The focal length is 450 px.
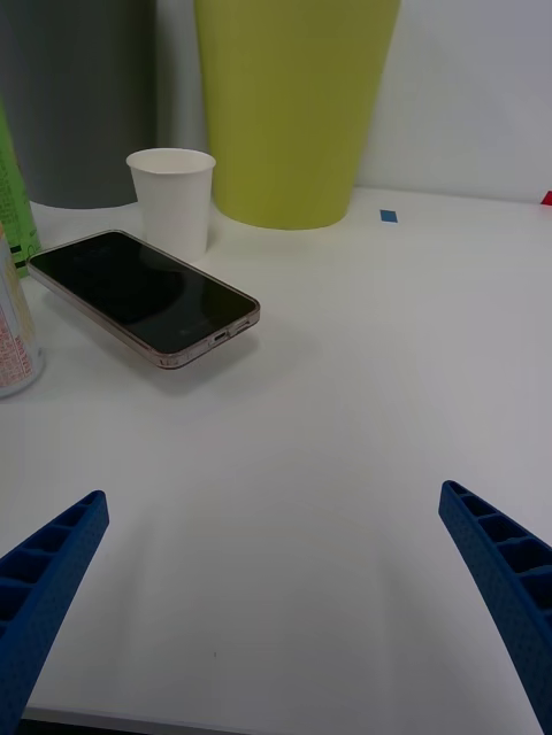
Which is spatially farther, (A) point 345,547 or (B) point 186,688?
(A) point 345,547

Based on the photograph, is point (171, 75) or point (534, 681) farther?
point (171, 75)

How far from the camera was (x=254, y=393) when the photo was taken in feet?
0.918

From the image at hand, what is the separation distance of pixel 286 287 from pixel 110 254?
14.3cm

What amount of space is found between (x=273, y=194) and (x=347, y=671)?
0.414 m

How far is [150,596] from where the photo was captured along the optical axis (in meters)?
0.181

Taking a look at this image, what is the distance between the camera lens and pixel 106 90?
43.0cm

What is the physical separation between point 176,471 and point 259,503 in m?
0.046

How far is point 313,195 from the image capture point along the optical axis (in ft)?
1.526

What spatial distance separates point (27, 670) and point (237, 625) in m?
0.100

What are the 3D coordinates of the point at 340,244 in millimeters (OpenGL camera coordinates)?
(68, 128, -464)

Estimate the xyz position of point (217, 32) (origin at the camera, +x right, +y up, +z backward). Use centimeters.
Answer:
(-4.8, 28.7, -38.1)

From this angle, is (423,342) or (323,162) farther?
(323,162)

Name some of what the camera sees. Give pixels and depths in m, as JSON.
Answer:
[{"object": "light green bin", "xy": [293, 109], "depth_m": 0.404}]

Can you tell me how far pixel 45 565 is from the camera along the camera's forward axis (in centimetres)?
11.1

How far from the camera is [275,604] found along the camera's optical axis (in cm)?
18.2

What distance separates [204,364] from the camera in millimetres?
297

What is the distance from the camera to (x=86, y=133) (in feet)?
1.458
